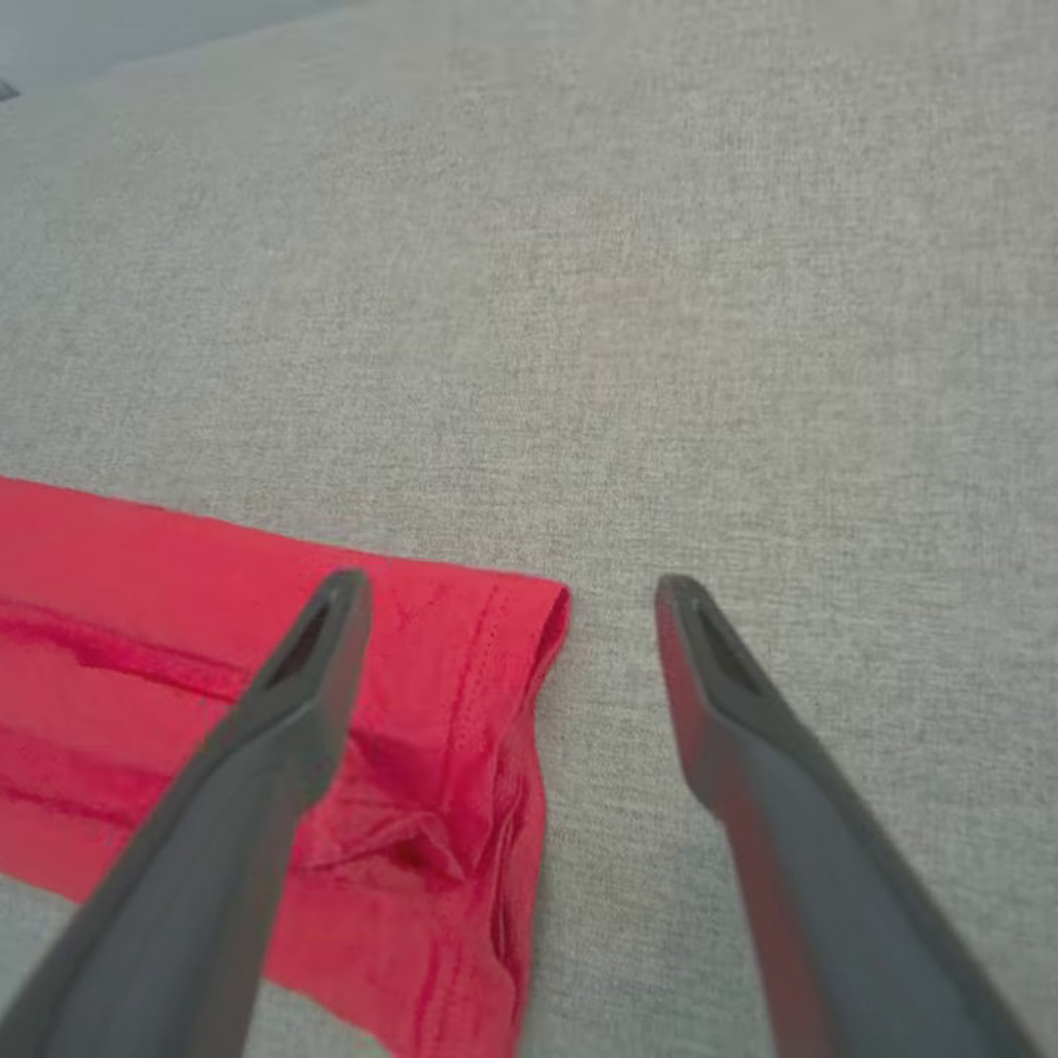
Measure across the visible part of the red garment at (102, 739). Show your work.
True size ≈ 12.2 cm
Edge pixels: (66, 895), (158, 509)
Size in the image = √((158 - 66)² + (895 - 509)²) = 397 px
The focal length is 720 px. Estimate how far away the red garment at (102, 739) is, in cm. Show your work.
Distance = focal length × true size / size in the image = 720 × 12.2 / 397 = 22.1 cm
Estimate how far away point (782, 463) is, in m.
0.187
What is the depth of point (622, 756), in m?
0.179
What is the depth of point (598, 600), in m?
0.192
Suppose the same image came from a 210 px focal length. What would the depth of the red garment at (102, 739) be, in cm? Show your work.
Distance = focal length × true size / size in the image = 210 × 12.2 / 397 = 6.5 cm
